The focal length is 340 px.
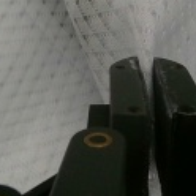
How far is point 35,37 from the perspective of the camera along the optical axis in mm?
160

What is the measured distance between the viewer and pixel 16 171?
5.43 inches

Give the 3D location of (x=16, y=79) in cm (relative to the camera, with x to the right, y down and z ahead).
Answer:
(-3.6, -0.8, 15.2)

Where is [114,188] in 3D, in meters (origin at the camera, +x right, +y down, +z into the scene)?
(0.003, 0.016, 0.061)

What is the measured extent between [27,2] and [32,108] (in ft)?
0.168

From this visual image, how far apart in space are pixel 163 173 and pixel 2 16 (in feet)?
0.356

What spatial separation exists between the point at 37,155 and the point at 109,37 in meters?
0.058

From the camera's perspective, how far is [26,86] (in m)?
0.153

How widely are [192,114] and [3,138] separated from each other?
91 mm

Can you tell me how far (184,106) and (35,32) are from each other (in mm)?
99

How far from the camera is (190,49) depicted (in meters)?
0.147

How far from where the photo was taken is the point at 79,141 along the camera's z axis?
0.075 meters

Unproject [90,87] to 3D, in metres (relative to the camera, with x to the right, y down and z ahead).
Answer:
(-0.003, -0.005, 0.165)

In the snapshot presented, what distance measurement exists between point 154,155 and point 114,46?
1.96 inches

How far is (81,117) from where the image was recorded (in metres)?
0.158

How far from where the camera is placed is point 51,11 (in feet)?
0.543

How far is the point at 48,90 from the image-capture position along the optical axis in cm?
15.6

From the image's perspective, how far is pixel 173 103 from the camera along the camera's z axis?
0.082m
